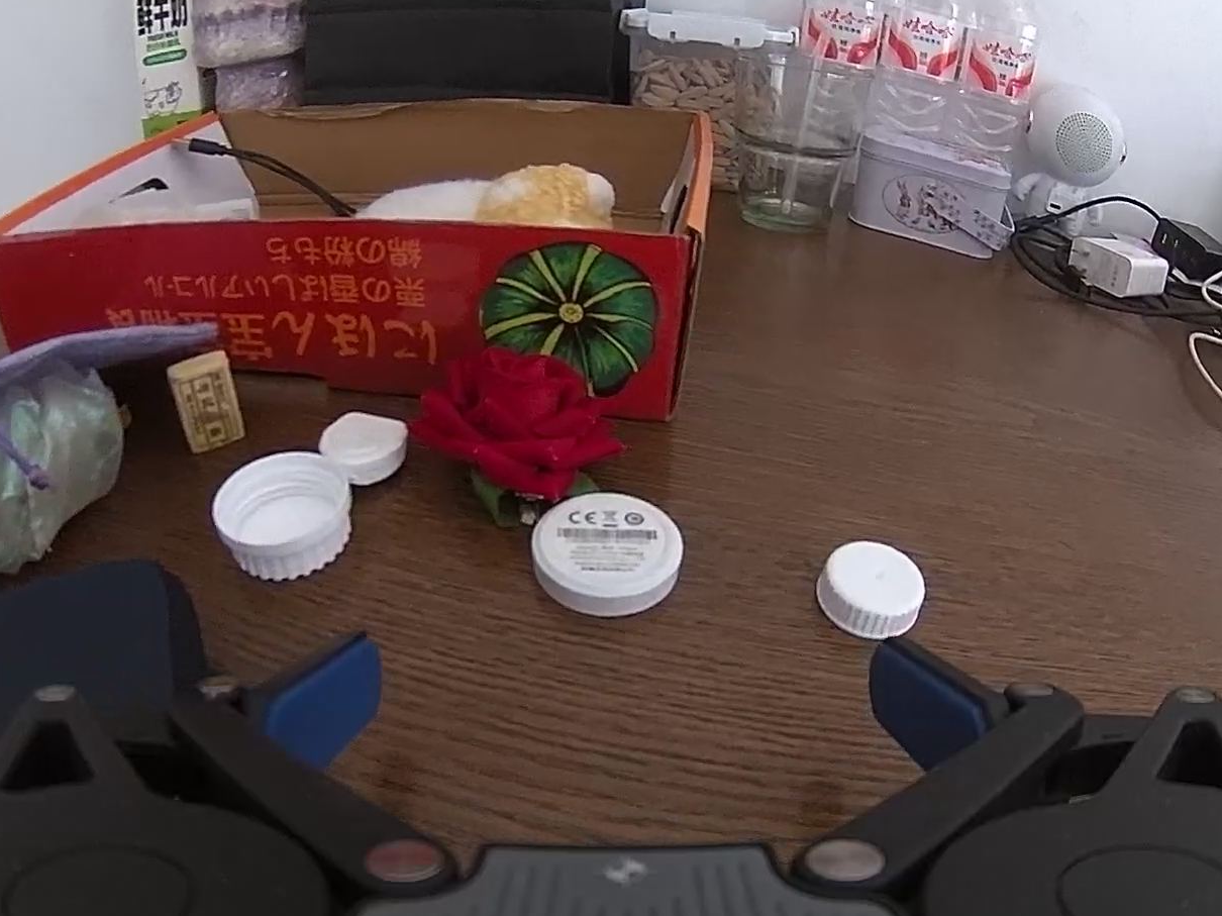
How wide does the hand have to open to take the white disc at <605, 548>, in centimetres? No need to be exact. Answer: 4 centimetres
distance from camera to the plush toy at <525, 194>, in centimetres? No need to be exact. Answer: Around 29 centimetres.
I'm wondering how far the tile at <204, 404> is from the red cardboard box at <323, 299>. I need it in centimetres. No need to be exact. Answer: Somewhere around 6 centimetres.
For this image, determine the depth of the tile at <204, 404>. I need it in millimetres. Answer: The camera is 232 millimetres from the tile at <204, 404>.
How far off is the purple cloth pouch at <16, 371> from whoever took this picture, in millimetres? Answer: About 163 millimetres from the camera.
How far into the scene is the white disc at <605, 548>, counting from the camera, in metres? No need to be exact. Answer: Close to 0.20 metres.
